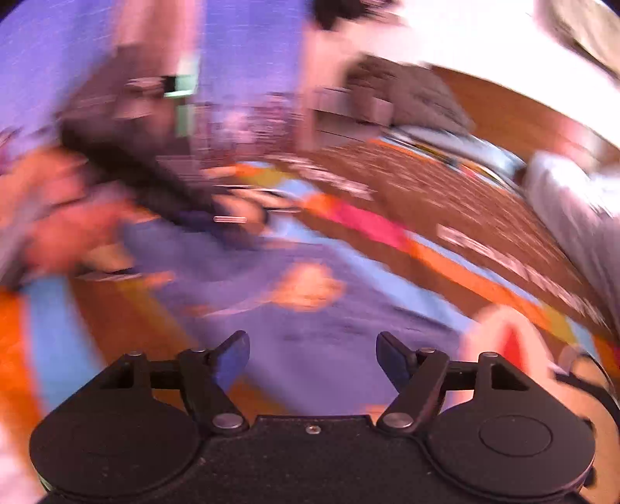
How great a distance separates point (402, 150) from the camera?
1.166 m

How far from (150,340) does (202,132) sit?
91.8cm

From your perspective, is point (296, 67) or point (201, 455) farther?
point (296, 67)

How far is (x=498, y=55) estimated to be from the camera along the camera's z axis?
1.175 metres

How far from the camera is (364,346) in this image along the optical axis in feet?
0.778

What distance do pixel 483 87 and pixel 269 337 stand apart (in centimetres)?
190.3

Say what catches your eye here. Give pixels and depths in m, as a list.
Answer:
- pants (310, 321): 0.251 m
- bedspread (426, 202): 0.625 m

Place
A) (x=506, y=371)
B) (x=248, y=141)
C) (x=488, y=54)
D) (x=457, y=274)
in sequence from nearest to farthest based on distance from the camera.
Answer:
1. (x=506, y=371)
2. (x=457, y=274)
3. (x=248, y=141)
4. (x=488, y=54)

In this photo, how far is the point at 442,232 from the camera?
0.506 meters

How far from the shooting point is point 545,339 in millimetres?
290

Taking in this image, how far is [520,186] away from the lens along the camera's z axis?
3.739ft

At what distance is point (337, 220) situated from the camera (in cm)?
46.0

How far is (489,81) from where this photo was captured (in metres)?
1.261

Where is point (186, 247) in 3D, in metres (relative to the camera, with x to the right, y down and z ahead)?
(-0.139, -0.021, 0.294)

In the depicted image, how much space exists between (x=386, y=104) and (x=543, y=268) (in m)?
1.116

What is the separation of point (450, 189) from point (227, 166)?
64.2cm

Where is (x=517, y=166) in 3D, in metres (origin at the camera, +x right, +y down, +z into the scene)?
(1.146, -0.565, 1.264)

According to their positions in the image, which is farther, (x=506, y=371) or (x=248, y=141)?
(x=248, y=141)
